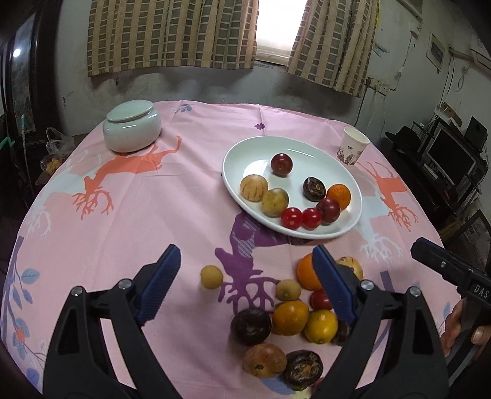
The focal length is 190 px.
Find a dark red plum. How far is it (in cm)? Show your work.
Pixel: (281, 164)
Endpoints: (273, 173), (289, 156)
Size in pixels = √((289 − 273)² + (173 − 156)²) = 23 px
Real size ≈ 4.3 cm
Distance from the camera = focal length × real size / size in pixels = 190 × 4.3 / 23 = 35.5 cm
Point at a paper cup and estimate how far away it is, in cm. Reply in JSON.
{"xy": [353, 150], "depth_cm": 37.9}
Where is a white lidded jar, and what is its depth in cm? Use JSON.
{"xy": [132, 126], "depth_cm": 30.4}
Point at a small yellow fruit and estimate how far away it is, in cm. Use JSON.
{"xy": [212, 276], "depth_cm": 18.7}
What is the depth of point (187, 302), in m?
0.18
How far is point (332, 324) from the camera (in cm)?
14.5
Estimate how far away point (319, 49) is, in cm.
65.5
